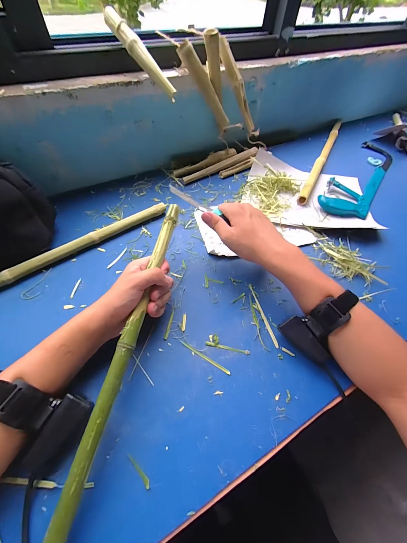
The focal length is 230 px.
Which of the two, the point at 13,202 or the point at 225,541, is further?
the point at 225,541

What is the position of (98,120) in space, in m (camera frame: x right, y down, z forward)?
(-0.212, -0.304, 0.462)

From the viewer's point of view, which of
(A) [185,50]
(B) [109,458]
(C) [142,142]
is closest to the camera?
(B) [109,458]

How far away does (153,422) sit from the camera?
0.281 metres

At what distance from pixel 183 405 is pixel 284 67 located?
2.491 ft

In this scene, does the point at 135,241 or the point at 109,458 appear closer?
the point at 109,458

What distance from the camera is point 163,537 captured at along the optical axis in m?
0.226

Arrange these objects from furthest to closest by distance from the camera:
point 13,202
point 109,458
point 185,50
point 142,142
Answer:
point 142,142 → point 185,50 → point 13,202 → point 109,458

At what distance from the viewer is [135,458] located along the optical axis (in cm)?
25.9

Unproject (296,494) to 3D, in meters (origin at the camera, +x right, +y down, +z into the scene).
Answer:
(0.198, 0.477, 0.490)

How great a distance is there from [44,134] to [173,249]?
315mm

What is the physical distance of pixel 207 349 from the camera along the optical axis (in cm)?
33.5

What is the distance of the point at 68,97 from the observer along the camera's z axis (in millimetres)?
408

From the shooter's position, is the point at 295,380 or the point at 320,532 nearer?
the point at 295,380

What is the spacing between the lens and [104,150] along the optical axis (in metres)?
0.513

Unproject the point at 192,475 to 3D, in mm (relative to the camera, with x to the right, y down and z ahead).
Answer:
(-12, 226, 254)

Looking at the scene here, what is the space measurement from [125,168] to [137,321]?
0.432m

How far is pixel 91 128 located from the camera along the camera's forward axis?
0.466m

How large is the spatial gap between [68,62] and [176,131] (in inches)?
9.25

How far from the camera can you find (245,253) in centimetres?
34.2

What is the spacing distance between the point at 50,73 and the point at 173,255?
41.5 centimetres

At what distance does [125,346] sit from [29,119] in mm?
429

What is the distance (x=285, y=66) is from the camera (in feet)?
1.851
